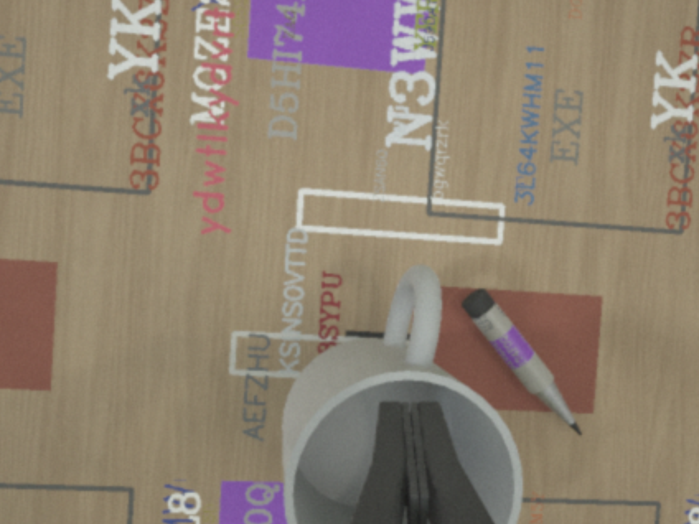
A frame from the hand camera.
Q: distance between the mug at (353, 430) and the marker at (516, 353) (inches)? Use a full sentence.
The distance of the mug at (353, 430) from the marker at (516, 353) is about 3.3 inches.
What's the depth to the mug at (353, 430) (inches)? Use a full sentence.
The mug at (353, 430) appears at a camera distance of 11.1 inches.
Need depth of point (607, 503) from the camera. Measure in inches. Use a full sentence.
In camera coordinates, point (607, 503) has a depth of 11.8 inches.
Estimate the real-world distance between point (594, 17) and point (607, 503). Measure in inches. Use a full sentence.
Taking depth into account, point (594, 17) and point (607, 503) are 9.3 inches apart.
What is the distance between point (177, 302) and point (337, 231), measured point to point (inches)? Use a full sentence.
The distance from point (177, 302) to point (337, 231) is 3.2 inches.
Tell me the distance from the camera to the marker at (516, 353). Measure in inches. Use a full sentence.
The depth of the marker at (516, 353) is 11.0 inches.
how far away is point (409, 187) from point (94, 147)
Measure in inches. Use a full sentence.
The real-world distance between point (94, 147) and point (409, 187) is approximately 5.7 inches.
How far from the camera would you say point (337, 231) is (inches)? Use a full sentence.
Measured from the camera, point (337, 231) is 11.1 inches away.
